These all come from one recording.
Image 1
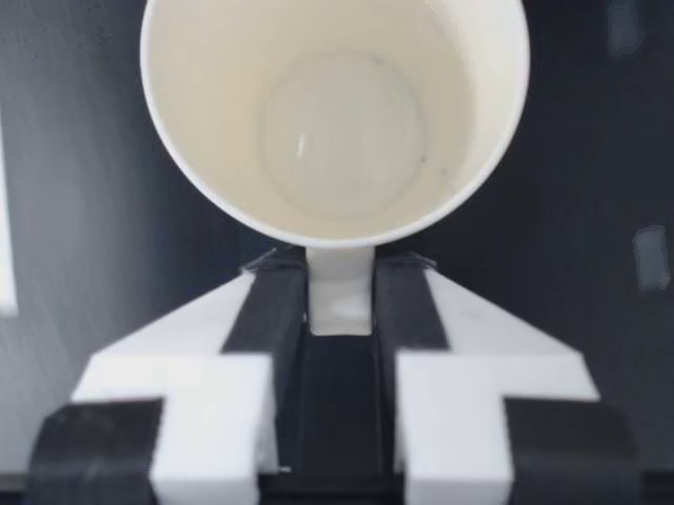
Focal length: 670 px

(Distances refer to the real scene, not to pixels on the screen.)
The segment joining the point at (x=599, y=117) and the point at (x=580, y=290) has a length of 6cm.
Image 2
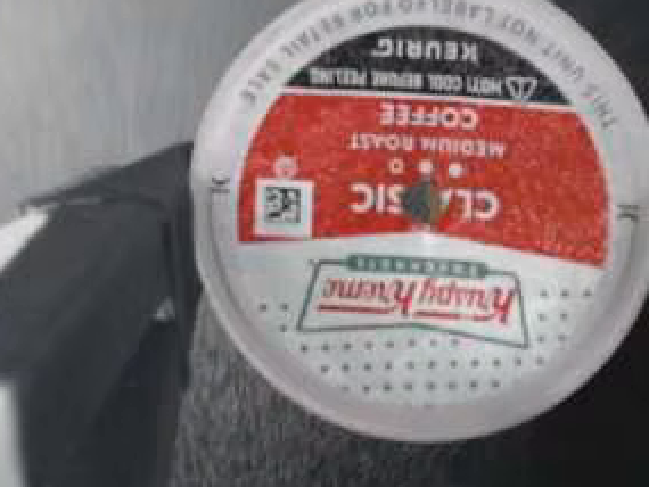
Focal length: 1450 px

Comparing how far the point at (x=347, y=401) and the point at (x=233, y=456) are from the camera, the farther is the point at (x=233, y=456).
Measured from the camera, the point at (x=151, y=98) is 23cm away.
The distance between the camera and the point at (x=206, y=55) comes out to 23cm.
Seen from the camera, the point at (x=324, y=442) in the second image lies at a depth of 23cm.
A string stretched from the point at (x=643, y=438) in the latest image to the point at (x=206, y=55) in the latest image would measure 9cm.
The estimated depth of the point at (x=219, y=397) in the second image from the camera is 23cm.
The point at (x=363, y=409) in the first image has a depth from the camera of 25cm.
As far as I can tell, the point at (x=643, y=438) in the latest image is 22cm from the camera.
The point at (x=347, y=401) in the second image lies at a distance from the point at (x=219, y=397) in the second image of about 11cm.
